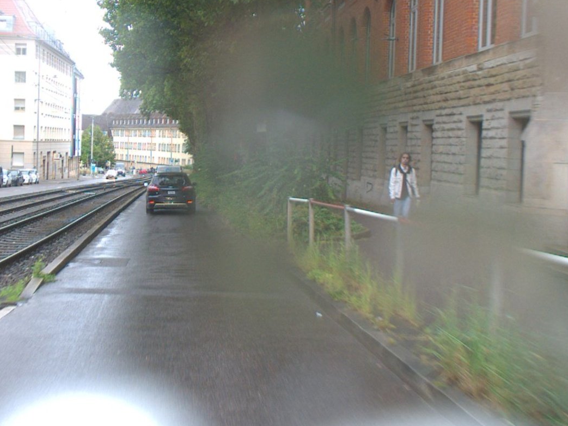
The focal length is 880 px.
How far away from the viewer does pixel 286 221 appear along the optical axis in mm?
17836

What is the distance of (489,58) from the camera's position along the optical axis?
781 inches

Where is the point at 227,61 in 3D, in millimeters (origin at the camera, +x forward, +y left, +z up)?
(33057, 2115, 5468)

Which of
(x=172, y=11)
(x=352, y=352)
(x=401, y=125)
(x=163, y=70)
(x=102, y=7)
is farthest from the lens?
(x=163, y=70)

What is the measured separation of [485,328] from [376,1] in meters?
27.0

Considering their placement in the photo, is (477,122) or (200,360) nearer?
(200,360)

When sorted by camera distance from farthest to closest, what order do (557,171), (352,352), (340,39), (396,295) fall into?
(340,39) → (557,171) → (396,295) → (352,352)

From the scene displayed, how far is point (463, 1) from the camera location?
21918 mm

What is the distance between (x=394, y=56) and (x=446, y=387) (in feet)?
81.4

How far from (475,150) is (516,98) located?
320cm

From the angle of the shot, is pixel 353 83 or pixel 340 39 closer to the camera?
pixel 353 83

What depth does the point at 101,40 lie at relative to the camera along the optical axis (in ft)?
168

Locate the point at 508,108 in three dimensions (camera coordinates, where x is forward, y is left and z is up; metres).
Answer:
(18.66, -4.63, 2.08)

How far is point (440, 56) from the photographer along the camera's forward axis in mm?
24733

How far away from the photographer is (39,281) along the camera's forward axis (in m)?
11.6

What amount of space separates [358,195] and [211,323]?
25044mm

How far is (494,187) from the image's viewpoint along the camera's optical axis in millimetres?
19429

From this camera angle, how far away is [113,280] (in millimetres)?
12171

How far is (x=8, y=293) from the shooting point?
1103 cm

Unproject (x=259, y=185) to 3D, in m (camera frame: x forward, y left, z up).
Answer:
(20.80, 0.58, 0.62)

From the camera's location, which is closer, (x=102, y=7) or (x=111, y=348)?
(x=111, y=348)

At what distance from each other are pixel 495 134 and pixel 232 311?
10928 millimetres

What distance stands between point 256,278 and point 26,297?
3643mm
